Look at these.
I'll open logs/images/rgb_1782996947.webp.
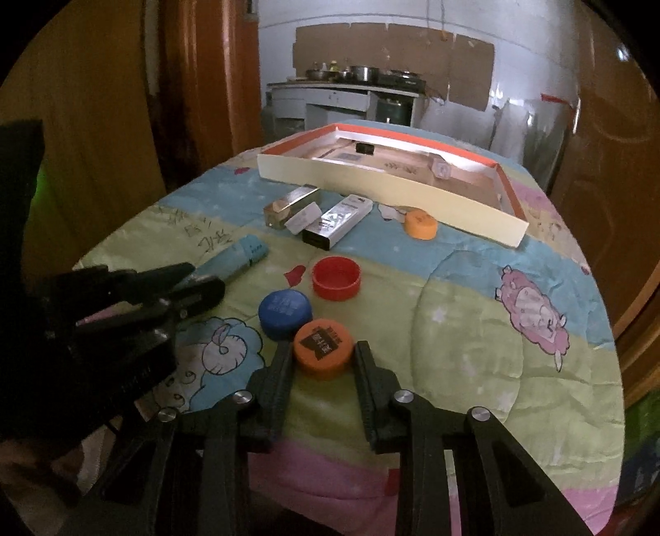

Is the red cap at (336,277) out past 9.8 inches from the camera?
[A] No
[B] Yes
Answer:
[A] No
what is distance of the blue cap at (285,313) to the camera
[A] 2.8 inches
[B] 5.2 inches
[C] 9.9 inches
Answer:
[B] 5.2 inches
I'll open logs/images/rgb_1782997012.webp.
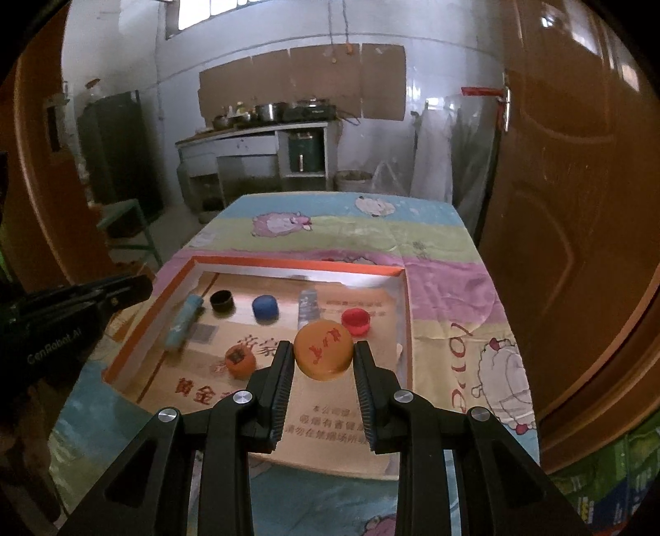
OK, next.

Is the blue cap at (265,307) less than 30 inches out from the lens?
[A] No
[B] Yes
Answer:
[B] Yes
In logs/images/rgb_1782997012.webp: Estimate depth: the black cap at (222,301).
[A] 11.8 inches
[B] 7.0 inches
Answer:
[A] 11.8 inches
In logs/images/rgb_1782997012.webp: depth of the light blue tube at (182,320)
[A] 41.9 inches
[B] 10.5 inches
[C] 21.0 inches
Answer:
[B] 10.5 inches
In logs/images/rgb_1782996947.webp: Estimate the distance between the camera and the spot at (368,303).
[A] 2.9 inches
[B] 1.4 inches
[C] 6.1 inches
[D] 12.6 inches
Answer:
[C] 6.1 inches
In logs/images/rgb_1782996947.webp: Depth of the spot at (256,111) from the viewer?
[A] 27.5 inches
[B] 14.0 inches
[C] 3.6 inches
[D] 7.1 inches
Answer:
[B] 14.0 inches
